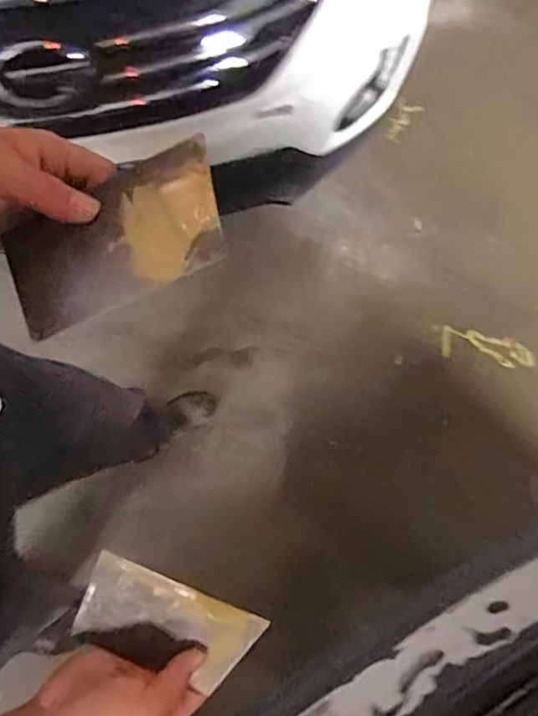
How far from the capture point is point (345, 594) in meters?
1.328

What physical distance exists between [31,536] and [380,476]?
0.817 m

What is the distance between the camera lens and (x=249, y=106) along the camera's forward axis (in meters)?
1.153

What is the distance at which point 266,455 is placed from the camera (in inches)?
60.10

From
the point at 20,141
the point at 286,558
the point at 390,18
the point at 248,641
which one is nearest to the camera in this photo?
the point at 20,141

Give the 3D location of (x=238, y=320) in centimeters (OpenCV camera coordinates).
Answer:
(-8.6, -10.7, 163.1)

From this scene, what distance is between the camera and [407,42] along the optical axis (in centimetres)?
127.2

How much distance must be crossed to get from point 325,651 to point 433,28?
225.4 centimetres

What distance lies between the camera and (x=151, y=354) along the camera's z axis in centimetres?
155.5

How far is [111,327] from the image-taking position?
1582 millimetres

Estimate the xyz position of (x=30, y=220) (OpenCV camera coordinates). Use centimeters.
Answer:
(-14.1, -8.1, 33.8)

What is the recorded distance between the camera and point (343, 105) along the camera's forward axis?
1.294 m

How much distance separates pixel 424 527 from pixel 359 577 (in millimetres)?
192

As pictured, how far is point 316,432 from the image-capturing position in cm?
153.2

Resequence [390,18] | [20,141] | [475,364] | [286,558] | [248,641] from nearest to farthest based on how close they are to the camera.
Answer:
[20,141] → [248,641] → [390,18] → [286,558] → [475,364]

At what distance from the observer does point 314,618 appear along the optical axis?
1296 millimetres

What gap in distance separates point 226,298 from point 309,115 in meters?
0.585

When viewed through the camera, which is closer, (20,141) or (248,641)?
(20,141)

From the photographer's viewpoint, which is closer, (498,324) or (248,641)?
(248,641)

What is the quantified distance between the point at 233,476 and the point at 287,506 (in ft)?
0.514

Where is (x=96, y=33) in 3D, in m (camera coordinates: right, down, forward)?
(-0.285, -0.539, 0.938)

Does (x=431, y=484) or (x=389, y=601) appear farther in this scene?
(x=431, y=484)

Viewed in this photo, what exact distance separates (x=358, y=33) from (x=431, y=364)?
2.780 feet
